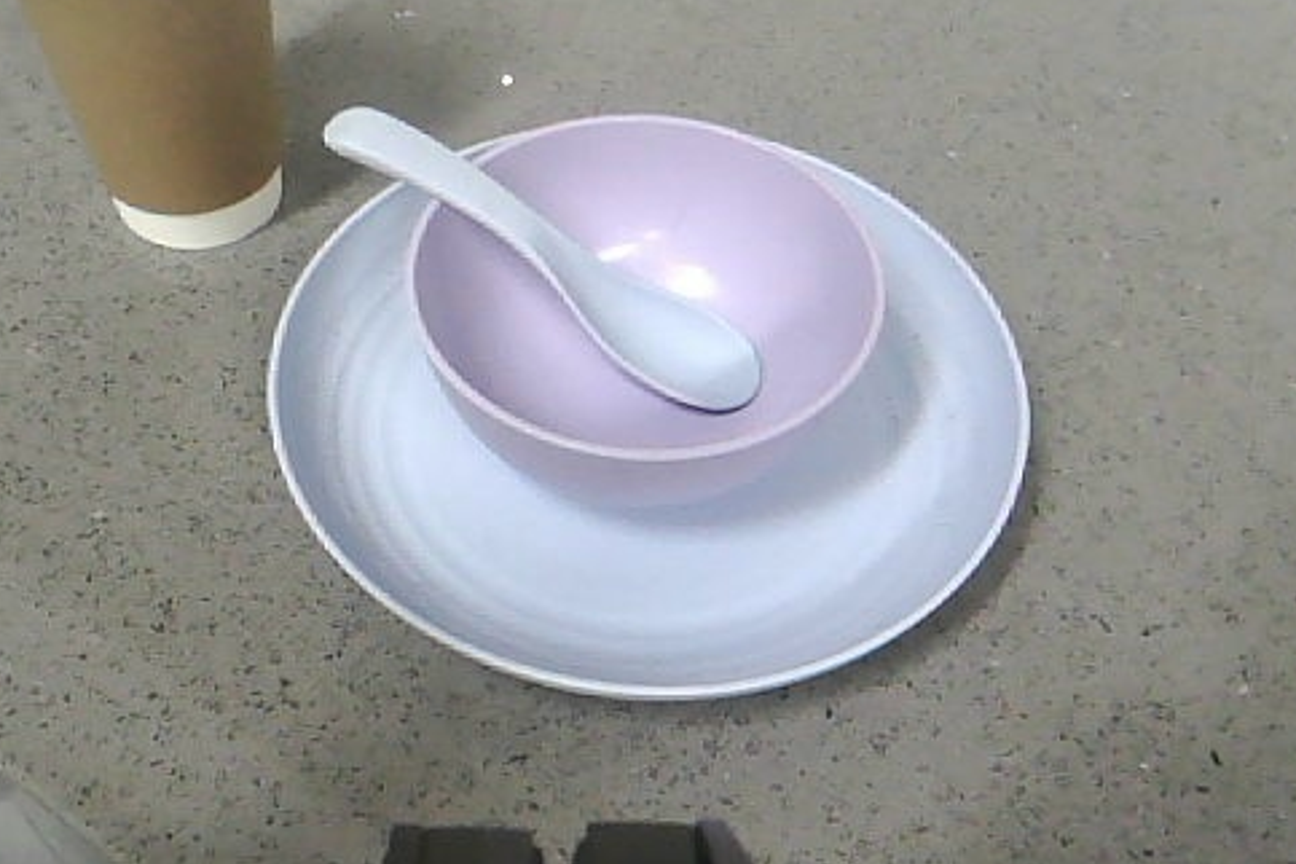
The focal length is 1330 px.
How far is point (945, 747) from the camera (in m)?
0.358
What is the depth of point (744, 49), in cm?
54.1
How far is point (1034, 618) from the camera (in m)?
0.383
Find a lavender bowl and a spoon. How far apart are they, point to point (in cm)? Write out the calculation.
Lavender bowl: pixel (704, 207), depth ≈ 42.2 cm
Spoon: pixel (661, 336), depth ≈ 41.9 cm
Difference across the image ≈ 4.3 cm
Depth difference = 42.2 - 41.9 = 0.3 cm
Straight-line distance = √(difference across the image² + depth difference²) = √(4.3² + 0.3²) = 4.3 cm
